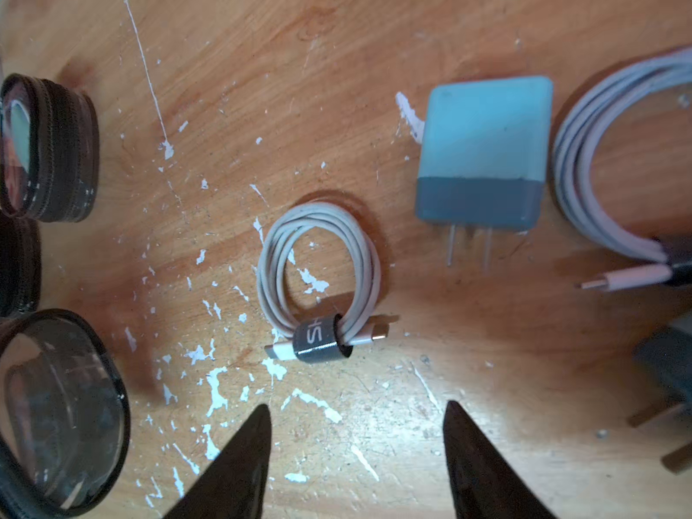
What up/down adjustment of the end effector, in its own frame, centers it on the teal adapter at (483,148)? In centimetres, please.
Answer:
up 7.3
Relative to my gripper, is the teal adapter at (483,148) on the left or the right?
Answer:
right
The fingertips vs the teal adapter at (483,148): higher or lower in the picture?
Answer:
lower
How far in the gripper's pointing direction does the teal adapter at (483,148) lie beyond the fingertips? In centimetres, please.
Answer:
4.2
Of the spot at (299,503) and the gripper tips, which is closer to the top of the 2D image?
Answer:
the gripper tips
